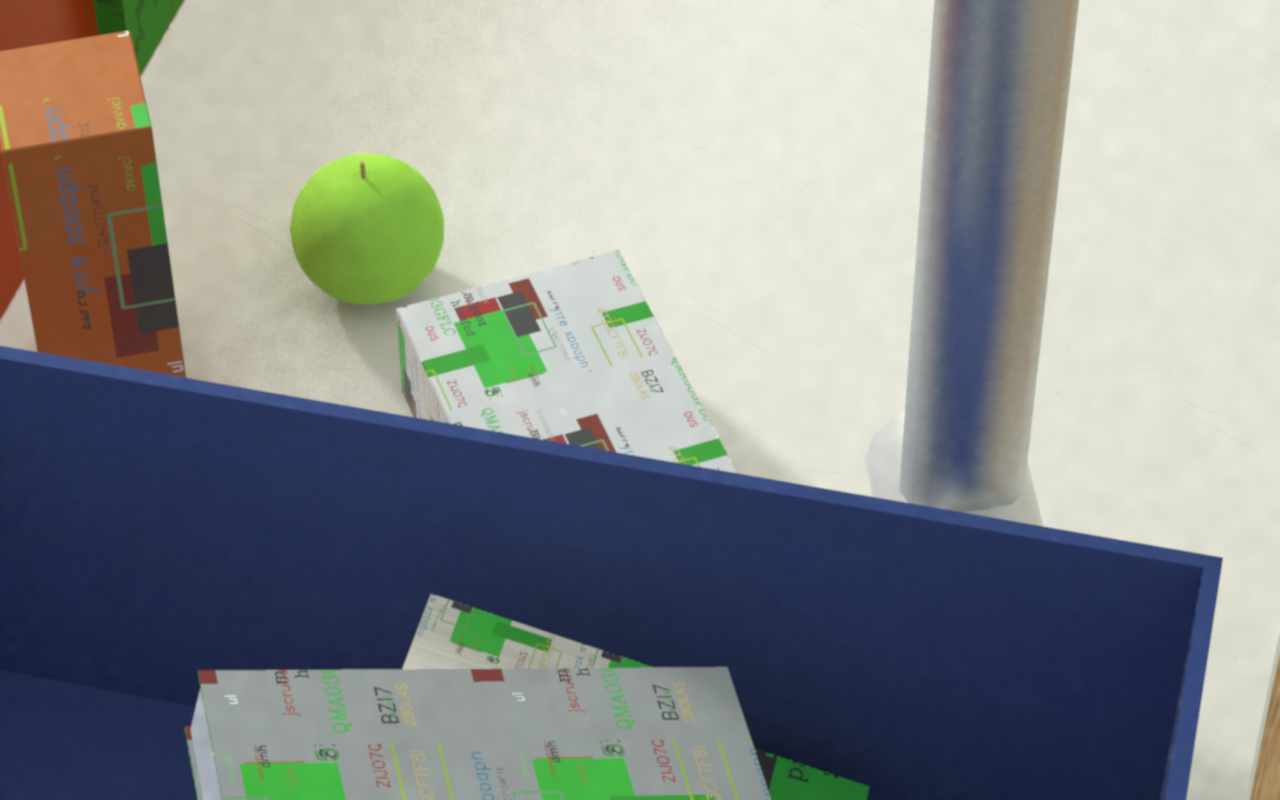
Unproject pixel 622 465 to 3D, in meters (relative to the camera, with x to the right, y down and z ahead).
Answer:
(-0.007, 0.027, 1.398)

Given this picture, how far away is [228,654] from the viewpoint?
155.2 centimetres

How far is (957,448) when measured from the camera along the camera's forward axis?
4.851ft

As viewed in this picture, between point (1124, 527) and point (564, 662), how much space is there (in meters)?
0.380

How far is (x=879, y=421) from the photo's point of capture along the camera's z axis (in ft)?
5.624

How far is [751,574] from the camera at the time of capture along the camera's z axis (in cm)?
142.9

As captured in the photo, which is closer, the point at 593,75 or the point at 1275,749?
the point at 593,75

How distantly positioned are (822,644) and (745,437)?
0.270 m

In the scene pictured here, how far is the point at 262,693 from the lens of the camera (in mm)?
1313

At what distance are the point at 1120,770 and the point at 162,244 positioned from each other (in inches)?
20.25

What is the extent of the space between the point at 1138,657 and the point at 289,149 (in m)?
0.634

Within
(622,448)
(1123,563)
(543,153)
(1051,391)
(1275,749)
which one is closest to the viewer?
(1123,563)

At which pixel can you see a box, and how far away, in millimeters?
(89,203), 1600 millimeters

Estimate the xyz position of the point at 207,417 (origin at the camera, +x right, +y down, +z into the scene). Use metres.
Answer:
(-0.180, 0.007, 1.436)

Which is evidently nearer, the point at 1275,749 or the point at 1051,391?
the point at 1051,391

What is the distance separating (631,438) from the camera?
5.328 ft

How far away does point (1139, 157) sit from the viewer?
184.5 cm

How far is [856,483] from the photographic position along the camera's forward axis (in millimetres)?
1686
